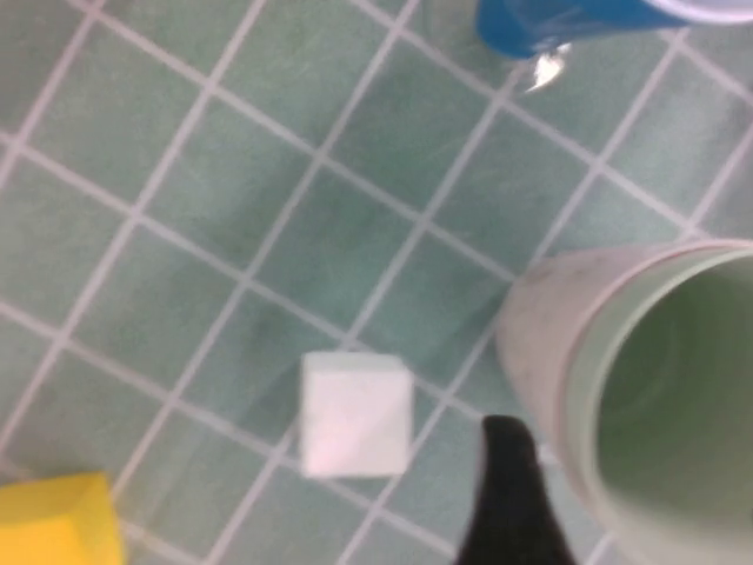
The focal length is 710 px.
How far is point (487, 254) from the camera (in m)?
0.248
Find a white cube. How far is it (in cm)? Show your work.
Location: (355, 414)
Opposite edges: (356, 352), (356, 477)
Span in pixels = 477 - 352 = 125 px
Actual span ~ 3.9 cm
Distance from the camera = focal length * actual span / span in pixels = 710 * 3.9 / 125 = 22.2 cm
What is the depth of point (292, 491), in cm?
25.2
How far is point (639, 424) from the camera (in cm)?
23.7
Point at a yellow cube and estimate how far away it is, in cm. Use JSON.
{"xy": [58, 523], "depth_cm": 20.9}
